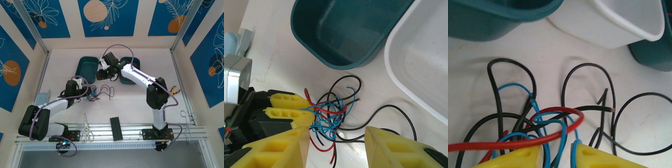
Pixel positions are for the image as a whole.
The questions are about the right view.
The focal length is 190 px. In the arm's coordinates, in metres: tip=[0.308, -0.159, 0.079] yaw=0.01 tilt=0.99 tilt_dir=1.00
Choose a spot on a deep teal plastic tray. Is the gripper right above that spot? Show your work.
Deep teal plastic tray: pixel (659, 58)
Going straight down, the gripper lands at: (502, 151)
Error right in the image ≈ 0.213 m
Error up in the image ≈ 0.121 m
Image right, in the arm's axes = (cos(yaw), sin(yaw)) = (cos(0.01), sin(0.01)) = (1.000, 0.010)
Image up, in the arm's axes = (-sin(yaw), cos(yaw)) = (-0.010, 1.000)
Move = error right × image right + error up × image up = 0.213 × (1.000, 0.010) + 0.121 × (-0.010, 1.000) = (0.212, 0.123) m
Target = tip + move = (0.308, -0.159) + (0.212, 0.123) = (0.520, -0.036) m
Distance to move = √(0.212² + 0.123²) = 0.245 m
Lined up (within 0.02 m)? 0.245 ≥ 0.02, so no
